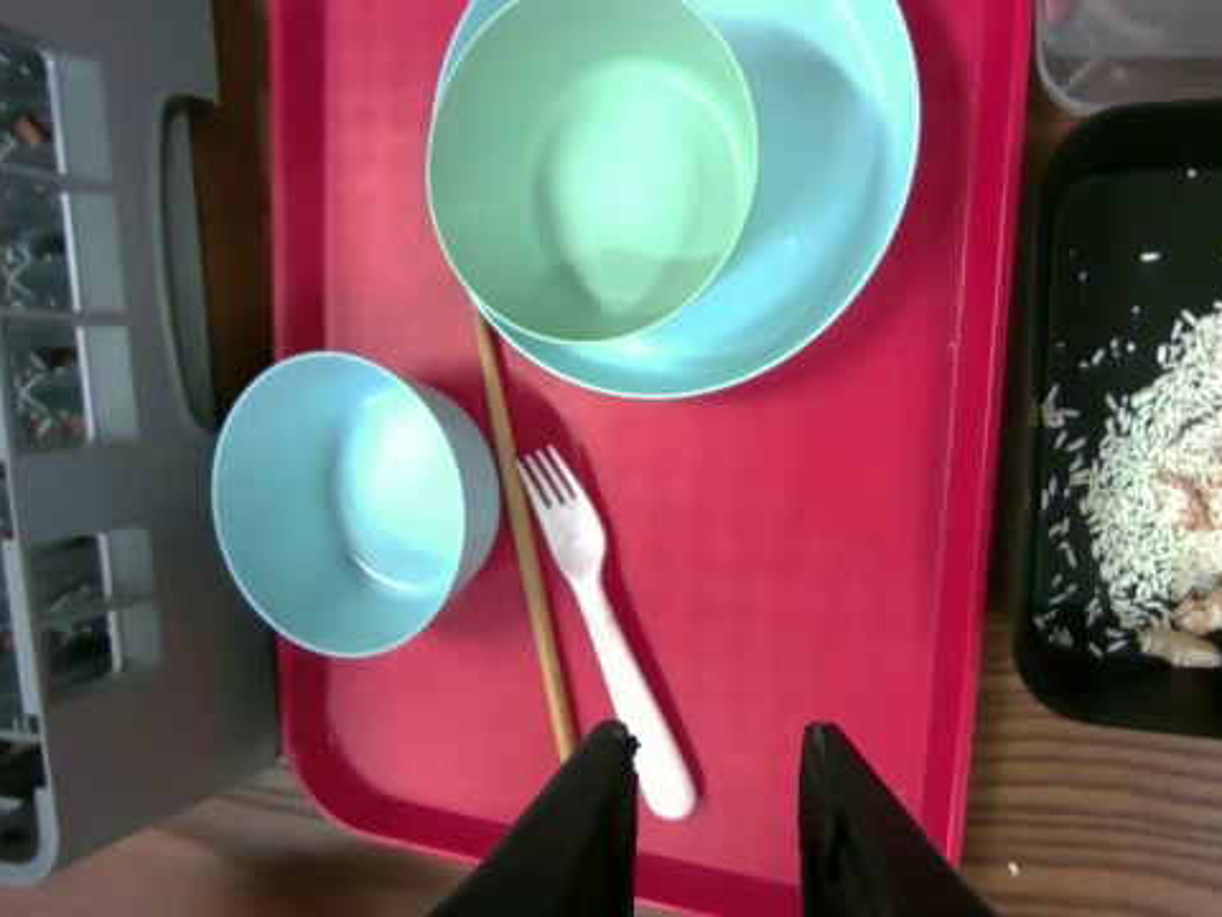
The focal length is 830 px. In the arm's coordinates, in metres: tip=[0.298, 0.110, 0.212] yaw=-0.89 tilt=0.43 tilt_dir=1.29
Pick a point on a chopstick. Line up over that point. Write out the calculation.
Chopstick: pixel (520, 533)
Spot straight below the gripper: (868, 507)
Offset right in the image ≈ -0.142 m
Offset up in the image ≈ -0.016 m
Image right, in the arm's axes = (cos(yaw), sin(yaw)) = (cos(-0.89), sin(-0.89)) = (0.629, -0.777)
Image up, in the arm's axes = (-sin(yaw), cos(yaw)) = (0.777, 0.629)
Move = offset right · image right + offset up · image up = -0.142 · (0.629, -0.777) + (-0.016) · (0.777, 0.629) = (-0.102, 0.100) m
Target = tip + move = (0.298, 0.110) + (-0.102, 0.100) = (0.196, 0.210) m
Distance to move = √((-0.102)² + 0.100²) = 0.143 m
Lined up before moving (within 0.02 m)? 0.143 ≥ 0.02, so no
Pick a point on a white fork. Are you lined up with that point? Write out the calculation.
White fork: pixel (602, 612)
Spot straight below the gripper: (868, 507)
Offset right in the image ≈ -0.105 m
Offset up in the image ≈ -0.047 m
Image right, in the arm's axes = (cos(yaw), sin(yaw)) = (cos(-0.89), sin(-0.89)) = (0.629, -0.777)
Image up, in the arm's axes = (-sin(yaw), cos(yaw)) = (0.777, 0.629)
Move = offset right · image right + offset up · image up = -0.105 · (0.629, -0.777) + (-0.047) · (0.777, 0.629) = (-0.103, 0.052) m
Target = tip + move = (0.298, 0.110) + (-0.103, 0.052) = (0.195, 0.162) m
Distance to move = √((-0.103)² + 0.052²) = 0.115 m
Lined up (within 0.02 m)? 0.115 ≥ 0.02, so no
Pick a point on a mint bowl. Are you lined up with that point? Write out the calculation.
Mint bowl: pixel (589, 166)
Spot straight below the gripper: (868, 507)
Offset right in the image ≈ -0.109 m
Offset up in the image ≈ 0.129 m
Image right, in the arm's axes = (cos(yaw), sin(yaw)) = (cos(-0.89), sin(-0.89)) = (0.629, -0.777)
Image up, in the arm's axes = (-sin(yaw), cos(yaw)) = (0.777, 0.629)
Move = offset right · image right + offset up · image up = -0.109 · (0.629, -0.777) + 0.129 · (0.777, 0.629) = (0.032, 0.166) m
Target = tip + move = (0.298, 0.110) + (0.032, 0.166) = (0.330, 0.276) m
Distance to move = √(0.032² + 0.166²) = 0.169 m
Lined up (within 0.02 m)? 0.169 ≥ 0.02, so no
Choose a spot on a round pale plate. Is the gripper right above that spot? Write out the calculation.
Round pale plate: pixel (851, 177)
Spot straight below the gripper: (868, 507)
Offset right in the image ≈ -0.008 m
Offset up in the image ≈ 0.119 m
Image right, in the arm's axes = (cos(yaw), sin(yaw)) = (cos(-0.89), sin(-0.89)) = (0.629, -0.777)
Image up, in the arm's axes = (-sin(yaw), cos(yaw)) = (0.777, 0.629)
Move = offset right · image right + offset up · image up = -0.008 · (0.629, -0.777) + 0.119 · (0.777, 0.629) = (0.087, 0.081) m
Target = tip + move = (0.298, 0.110) + (0.087, 0.081) = (0.385, 0.191) m
Distance to move = √(0.087² + 0.081²) = 0.119 m
Lined up (within 0.02 m)? 0.119 ≥ 0.02, so no
